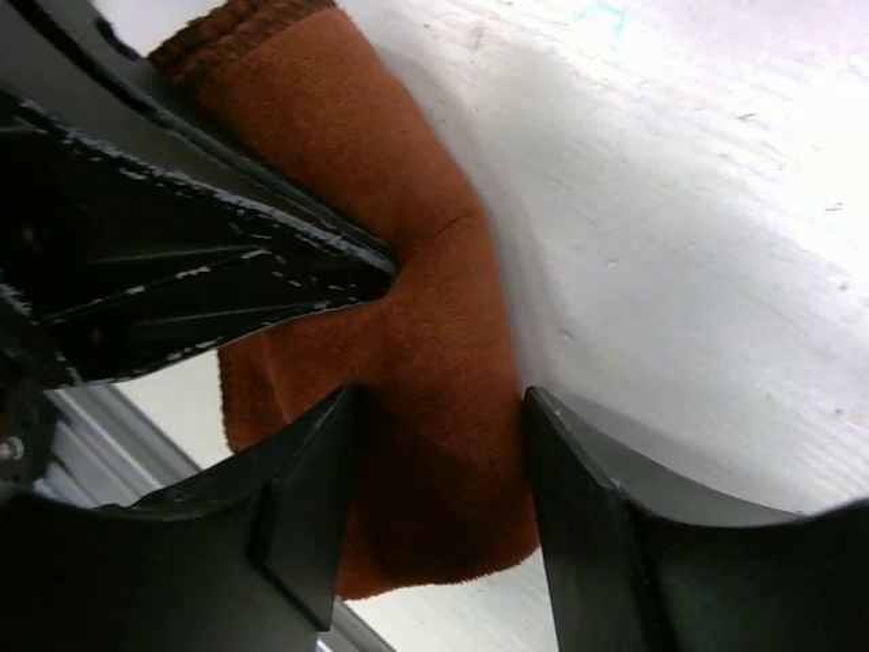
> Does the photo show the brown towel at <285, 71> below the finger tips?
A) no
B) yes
A
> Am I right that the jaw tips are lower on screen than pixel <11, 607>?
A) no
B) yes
A
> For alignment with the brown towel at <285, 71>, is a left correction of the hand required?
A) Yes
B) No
A
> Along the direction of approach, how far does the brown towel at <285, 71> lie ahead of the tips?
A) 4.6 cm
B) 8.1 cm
A
